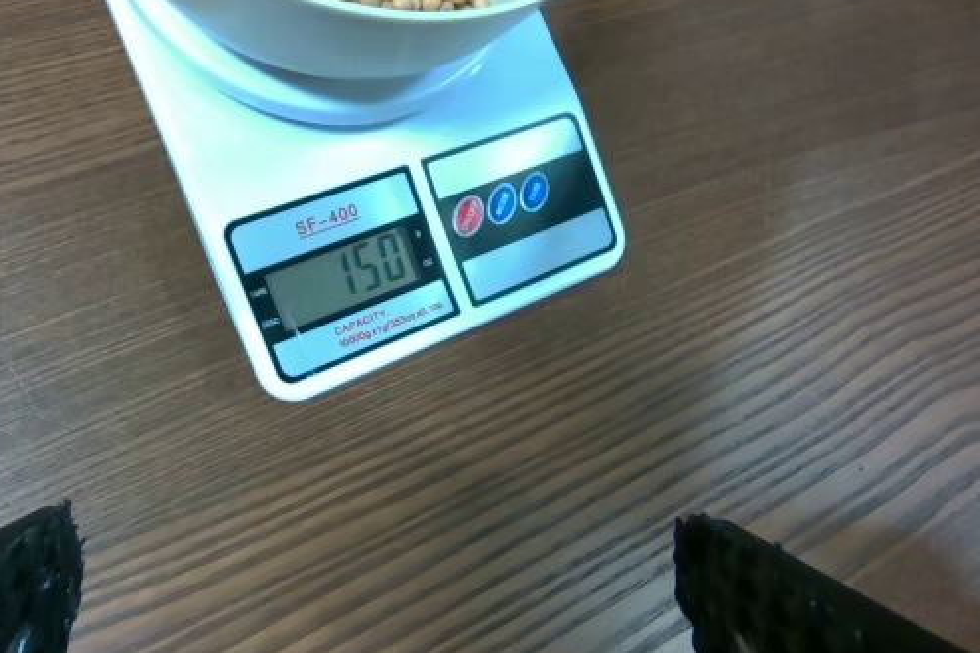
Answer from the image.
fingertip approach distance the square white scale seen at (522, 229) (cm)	15.8
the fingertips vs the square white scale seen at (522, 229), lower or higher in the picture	lower
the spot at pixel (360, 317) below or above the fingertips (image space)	above
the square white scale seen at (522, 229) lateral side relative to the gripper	right
